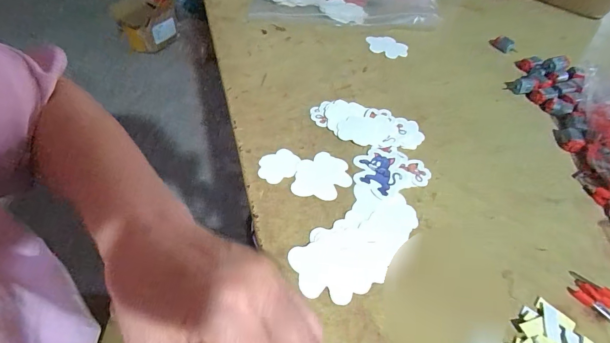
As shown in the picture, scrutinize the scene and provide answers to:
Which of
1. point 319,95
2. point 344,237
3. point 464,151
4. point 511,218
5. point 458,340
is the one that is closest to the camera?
point 458,340

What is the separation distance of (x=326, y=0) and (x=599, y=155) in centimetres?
42.9

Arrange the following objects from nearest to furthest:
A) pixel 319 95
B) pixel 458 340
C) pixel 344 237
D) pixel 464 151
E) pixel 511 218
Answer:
pixel 458 340, pixel 344 237, pixel 511 218, pixel 464 151, pixel 319 95

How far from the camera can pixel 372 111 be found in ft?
1.292

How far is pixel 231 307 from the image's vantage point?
14.9 cm

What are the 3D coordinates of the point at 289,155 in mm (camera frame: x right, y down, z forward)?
(-16, -16, 356)

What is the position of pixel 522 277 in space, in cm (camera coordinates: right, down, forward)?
(18.5, 9.0, 29.1)

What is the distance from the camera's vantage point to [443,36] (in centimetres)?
54.6

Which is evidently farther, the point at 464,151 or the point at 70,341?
the point at 464,151

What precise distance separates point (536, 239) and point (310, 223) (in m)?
0.209

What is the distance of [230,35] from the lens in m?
0.503

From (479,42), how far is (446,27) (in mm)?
57

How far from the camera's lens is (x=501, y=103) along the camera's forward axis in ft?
1.480

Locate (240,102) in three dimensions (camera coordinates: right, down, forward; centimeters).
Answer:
(-7.6, -8.1, 40.5)

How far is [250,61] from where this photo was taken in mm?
462

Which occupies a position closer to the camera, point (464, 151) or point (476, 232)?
point (476, 232)

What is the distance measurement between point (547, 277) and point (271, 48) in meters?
0.417

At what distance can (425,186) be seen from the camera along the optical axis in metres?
0.343

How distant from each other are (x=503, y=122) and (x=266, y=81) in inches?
11.76

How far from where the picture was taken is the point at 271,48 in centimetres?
48.8

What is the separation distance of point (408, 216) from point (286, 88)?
0.219 meters

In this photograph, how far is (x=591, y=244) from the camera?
31.5cm
